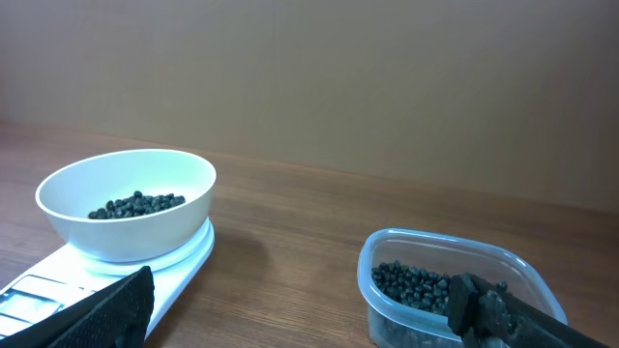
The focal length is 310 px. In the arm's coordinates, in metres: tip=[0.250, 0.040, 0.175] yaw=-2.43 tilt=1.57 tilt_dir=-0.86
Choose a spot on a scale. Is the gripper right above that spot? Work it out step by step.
Scale: at (68, 276)
Going straight down, the gripper lands: below the picture
Gap right in the picture: about -0.222 m
Gap up in the picture: about 0.160 m
Picture right, in the arm's axes = (cos(yaw), sin(yaw)) = (cos(-2.43), sin(-2.43)) = (-0.757, -0.653)
Picture up, in the arm's axes = (-sin(yaw), cos(yaw)) = (0.653, -0.757)
Move = gap right * picture right + gap up * picture up = -0.222 * (-0.757, -0.653) + 0.160 * (0.653, -0.757) = (0.273, 0.024) m
Goal = tip + move = (0.250, 0.040) + (0.273, 0.024) = (0.523, 0.064) m
Distance to move = sqrt(0.273^2 + 0.024^2) = 0.274 m
Lined up (within 0.02 m)? 0.274 >= 0.02, so no
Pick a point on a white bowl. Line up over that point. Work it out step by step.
White bowl: at (160, 172)
Going straight down, the gripper lands: below the picture
Gap right in the picture: about -0.185 m
Gap up in the picture: about 0.297 m
Picture right, in the arm's axes = (cos(yaw), sin(yaw)) = (cos(-2.43), sin(-2.43)) = (-0.757, -0.653)
Picture up, in the arm's axes = (-sin(yaw), cos(yaw)) = (0.653, -0.757)
Move = gap right * picture right + gap up * picture up = -0.185 * (-0.757, -0.653) + 0.297 * (0.653, -0.757) = (0.334, -0.104) m
Goal = tip + move = (0.250, 0.040) + (0.334, -0.104) = (0.584, -0.064) m
Distance to move = sqrt(0.334^2 + (-0.104)^2) = 0.350 m
Lined up before moving (within 0.02 m)? 0.350 >= 0.02, so no
